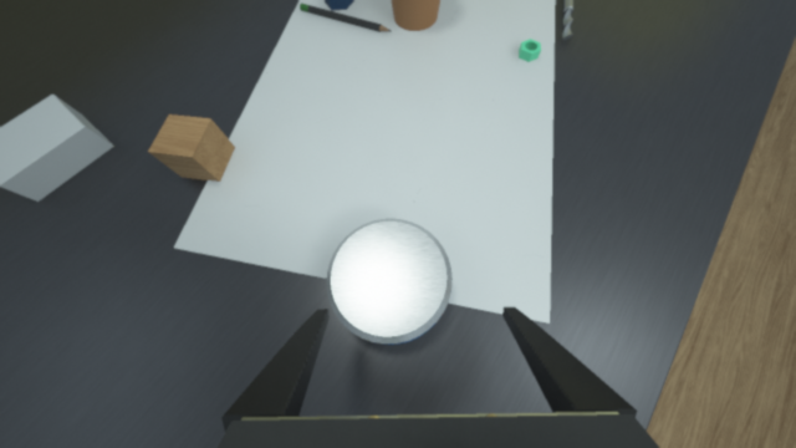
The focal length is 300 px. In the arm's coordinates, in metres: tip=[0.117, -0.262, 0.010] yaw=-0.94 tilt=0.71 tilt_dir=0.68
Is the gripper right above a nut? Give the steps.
Nut: pixel (529, 50)
Spot straight below the gripper: (415, 318)
Gap right in the image ≈ 0.126 m
Gap up in the image ≈ 0.261 m
Image right, in the arm's axes = (cos(yaw), sin(yaw)) = (cos(-0.94), sin(-0.94)) = (0.590, -0.808)
Image up, in the arm's axes = (-sin(yaw), cos(yaw)) = (0.808, 0.590)
Move = gap right × image right + gap up × image up = 0.126 × (0.590, -0.808) + 0.261 × (0.808, 0.590) = (0.285, 0.052) m
Target = tip + move = (0.117, -0.262) + (0.285, 0.052) = (0.402, -0.210) m
Length of the move = √(0.285² + 0.052²) = 0.290 m
Lined up (within 0.02 m)? 0.290 ≥ 0.02, so no
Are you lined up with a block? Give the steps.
Block: pixel (193, 147)
Spot straight below the gripper: (415, 318)
Gap right in the image ≈ -0.174 m
Gap up in the image ≈ 0.136 m
Image right, in the arm's axes = (cos(yaw), sin(yaw)) = (cos(-0.94), sin(-0.94)) = (0.590, -0.808)
Image up, in the arm's axes = (-sin(yaw), cos(yaw)) = (0.808, 0.590)
Move = gap right × image right + gap up × image up = -0.174 × (0.590, -0.808) + 0.136 × (0.808, 0.590) = (0.007, 0.221) m
Target = tip + move = (0.117, -0.262) + (0.007, 0.221) = (0.124, -0.041) m
Length of the move = √(0.007² + 0.221²) = 0.221 m
Lined up (within 0.02 m)? 0.221 ≥ 0.02, so no
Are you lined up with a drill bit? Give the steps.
Drill bit: pixel (567, 19)
Spot straight below the gripper: (415, 318)
Gap right in the image ≈ 0.178 m
Gap up in the image ≈ 0.312 m
Image right, in the arm's axes = (cos(yaw), sin(yaw)) = (cos(-0.94), sin(-0.94)) = (0.590, -0.808)
Image up, in the arm's axes = (-sin(yaw), cos(yaw)) = (0.808, 0.590)
Move = gap right × image right + gap up × image up = 0.178 × (0.590, -0.808) + 0.312 × (0.808, 0.590) = (0.357, 0.040) m
Target = tip + move = (0.117, -0.262) + (0.357, 0.040) = (0.474, -0.222) m
Length of the move = √(0.357² + 0.040²) = 0.359 m
Lined up (within 0.02 m)? 0.359 ≥ 0.02, so no
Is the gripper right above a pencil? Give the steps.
Pencil: pixel (343, 18)
Spot straight below the gripper: (415, 318)
Gap right in the image ≈ -0.069 m
Gap up in the image ≈ 0.334 m
Image right, in the arm's axes = (cos(yaw), sin(yaw)) = (cos(-0.94), sin(-0.94)) = (0.590, -0.808)
Image up, in the arm's axes = (-sin(yaw), cos(yaw)) = (0.808, 0.590)
Move = gap right × image right + gap up × image up = -0.069 × (0.590, -0.808) + 0.334 × (0.808, 0.590) = (0.229, 0.253) m
Target = tip + move = (0.117, -0.262) + (0.229, 0.253) = (0.346, -0.009) m
Length of the move = √(0.229² + 0.253²) = 0.341 m
Lined up (within 0.02 m)? 0.341 ≥ 0.02, so no
